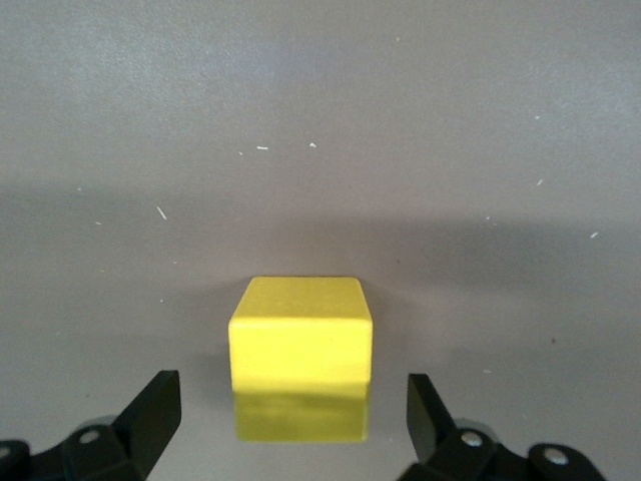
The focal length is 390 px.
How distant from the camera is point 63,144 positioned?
16.7 cm

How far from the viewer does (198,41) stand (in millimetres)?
156

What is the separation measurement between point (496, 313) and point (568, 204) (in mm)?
57

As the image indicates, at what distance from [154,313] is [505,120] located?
0.586 ft

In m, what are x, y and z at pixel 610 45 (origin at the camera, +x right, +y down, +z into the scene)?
(0.114, -0.078, 0.152)

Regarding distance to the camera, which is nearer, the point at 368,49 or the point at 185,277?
the point at 368,49

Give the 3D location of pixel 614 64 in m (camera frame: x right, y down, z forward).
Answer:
(0.117, -0.071, 0.154)

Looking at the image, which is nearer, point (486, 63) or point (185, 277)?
point (486, 63)

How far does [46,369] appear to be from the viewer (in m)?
0.192

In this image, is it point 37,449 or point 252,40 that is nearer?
point 252,40

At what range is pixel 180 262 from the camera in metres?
0.178

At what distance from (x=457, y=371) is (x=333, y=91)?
141 millimetres

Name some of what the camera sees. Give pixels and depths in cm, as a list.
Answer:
- block (300,356): 13.3 cm

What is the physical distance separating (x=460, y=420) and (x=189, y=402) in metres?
0.135

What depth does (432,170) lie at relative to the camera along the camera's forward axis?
0.165 m

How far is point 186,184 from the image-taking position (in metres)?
0.169

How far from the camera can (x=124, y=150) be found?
0.547 feet

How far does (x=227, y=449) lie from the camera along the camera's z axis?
7.89 inches
